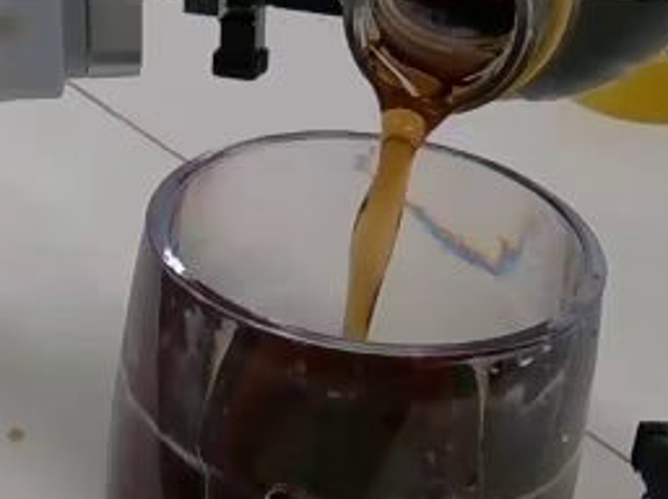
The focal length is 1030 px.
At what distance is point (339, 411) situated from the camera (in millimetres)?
125

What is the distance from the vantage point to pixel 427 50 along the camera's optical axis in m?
0.152

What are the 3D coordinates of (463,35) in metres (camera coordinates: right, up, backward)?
(0.017, 0.030, -0.151)

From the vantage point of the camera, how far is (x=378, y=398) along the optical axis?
12.4cm

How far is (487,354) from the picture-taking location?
12.6 centimetres

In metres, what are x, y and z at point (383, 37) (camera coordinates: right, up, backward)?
(0.006, 0.030, -0.154)

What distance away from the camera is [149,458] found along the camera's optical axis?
140 millimetres

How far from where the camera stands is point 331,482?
0.127 meters

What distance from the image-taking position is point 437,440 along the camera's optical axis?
0.418 ft

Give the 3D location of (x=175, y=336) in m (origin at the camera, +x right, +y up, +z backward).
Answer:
(-0.021, -0.011, -0.133)

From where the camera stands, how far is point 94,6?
176 millimetres

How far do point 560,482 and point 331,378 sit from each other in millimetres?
43

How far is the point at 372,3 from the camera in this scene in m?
0.152
